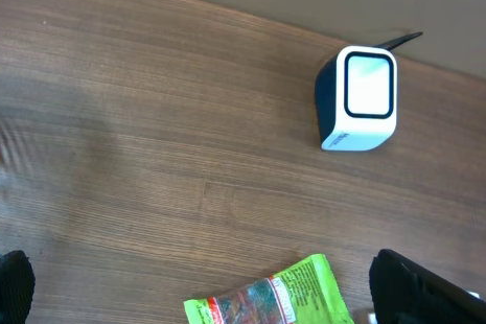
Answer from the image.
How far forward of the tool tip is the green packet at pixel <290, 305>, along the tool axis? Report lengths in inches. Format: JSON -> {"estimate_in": 7.6}
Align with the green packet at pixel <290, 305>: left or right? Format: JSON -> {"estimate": "right"}
